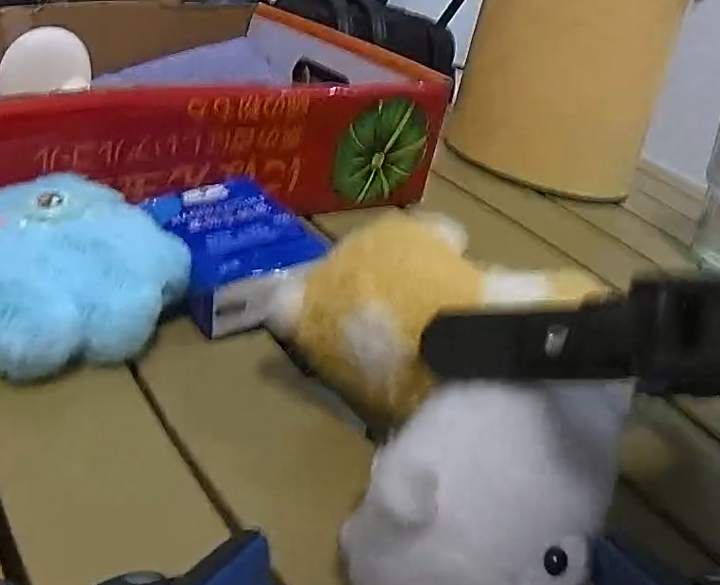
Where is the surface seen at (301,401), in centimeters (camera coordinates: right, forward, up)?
(-1.9, 22.4, -3.5)

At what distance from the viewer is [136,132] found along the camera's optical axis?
26.6cm

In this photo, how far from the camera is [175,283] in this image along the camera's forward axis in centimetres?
23.6

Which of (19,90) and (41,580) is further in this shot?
(19,90)

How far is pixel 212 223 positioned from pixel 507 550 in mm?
174

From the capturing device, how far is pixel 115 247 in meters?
0.23

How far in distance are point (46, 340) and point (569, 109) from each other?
34.8 cm

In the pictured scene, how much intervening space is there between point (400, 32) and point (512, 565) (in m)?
0.74

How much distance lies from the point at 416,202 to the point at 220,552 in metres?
0.28

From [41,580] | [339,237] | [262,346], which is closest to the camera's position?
[41,580]

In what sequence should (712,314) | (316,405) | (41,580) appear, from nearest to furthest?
(712,314) < (41,580) < (316,405)

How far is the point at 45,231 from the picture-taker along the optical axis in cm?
21.9

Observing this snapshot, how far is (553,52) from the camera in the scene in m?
0.42

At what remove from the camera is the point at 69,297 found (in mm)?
207

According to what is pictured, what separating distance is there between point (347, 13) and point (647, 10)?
247mm

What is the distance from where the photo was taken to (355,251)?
215 millimetres

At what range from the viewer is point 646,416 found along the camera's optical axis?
24.9 centimetres

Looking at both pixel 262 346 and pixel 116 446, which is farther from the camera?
pixel 262 346

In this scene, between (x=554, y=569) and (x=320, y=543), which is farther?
(x=320, y=543)

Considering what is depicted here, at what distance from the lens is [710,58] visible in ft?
4.57

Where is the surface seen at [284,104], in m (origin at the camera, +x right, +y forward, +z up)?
(-0.034, 0.299, 0.082)

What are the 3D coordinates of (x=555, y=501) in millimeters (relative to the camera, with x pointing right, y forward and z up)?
(45, 152, -48)

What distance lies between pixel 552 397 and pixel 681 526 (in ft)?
0.26
